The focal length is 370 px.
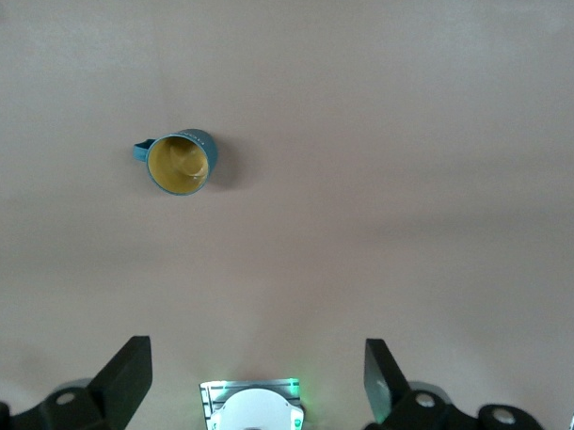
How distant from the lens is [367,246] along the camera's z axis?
623 millimetres

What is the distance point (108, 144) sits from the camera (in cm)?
55.7

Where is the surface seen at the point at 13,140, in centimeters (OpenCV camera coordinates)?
(-42.0, -11.4, 55.2)

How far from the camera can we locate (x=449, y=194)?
1.945 feet

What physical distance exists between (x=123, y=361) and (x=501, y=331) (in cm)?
74.6

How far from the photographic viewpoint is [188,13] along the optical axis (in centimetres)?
49.8

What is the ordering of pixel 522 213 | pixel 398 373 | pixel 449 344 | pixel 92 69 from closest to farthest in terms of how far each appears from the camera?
pixel 398 373 → pixel 92 69 → pixel 522 213 → pixel 449 344

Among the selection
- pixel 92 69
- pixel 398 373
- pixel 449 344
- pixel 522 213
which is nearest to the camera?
pixel 398 373

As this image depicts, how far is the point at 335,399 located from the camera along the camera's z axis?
2.416ft

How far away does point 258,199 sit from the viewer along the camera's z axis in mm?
591

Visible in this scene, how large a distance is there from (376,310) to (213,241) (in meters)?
0.320

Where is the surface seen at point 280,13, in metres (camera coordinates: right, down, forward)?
(-0.008, -0.279, 0.500)

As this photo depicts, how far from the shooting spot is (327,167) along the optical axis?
1.885ft

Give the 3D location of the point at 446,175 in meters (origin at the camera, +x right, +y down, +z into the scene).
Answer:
(0.256, -0.063, 0.582)

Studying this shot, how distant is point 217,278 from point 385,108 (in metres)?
0.392

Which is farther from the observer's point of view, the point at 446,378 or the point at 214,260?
the point at 446,378

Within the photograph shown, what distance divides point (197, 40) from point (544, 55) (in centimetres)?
50.1

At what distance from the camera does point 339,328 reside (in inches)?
26.70

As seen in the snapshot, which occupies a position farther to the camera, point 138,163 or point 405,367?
point 405,367

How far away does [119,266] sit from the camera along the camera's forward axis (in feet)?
2.058

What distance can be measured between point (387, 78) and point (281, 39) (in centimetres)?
16.2

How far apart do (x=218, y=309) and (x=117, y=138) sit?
13.19 inches

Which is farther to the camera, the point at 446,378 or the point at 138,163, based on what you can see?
the point at 446,378
